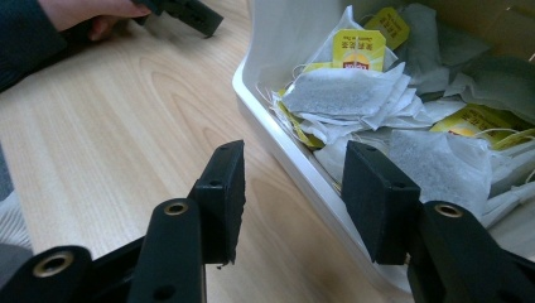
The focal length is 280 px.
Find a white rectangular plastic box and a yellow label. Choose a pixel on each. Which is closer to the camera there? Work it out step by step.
White rectangular plastic box: at (294, 23), depth ≈ 17.7 cm
Yellow label: at (386, 22), depth ≈ 20.0 cm
Compare the depths: 17.7 < 20.0
Answer: white rectangular plastic box
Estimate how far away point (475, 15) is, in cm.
18.9
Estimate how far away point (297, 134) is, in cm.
17.4
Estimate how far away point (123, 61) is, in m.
0.262
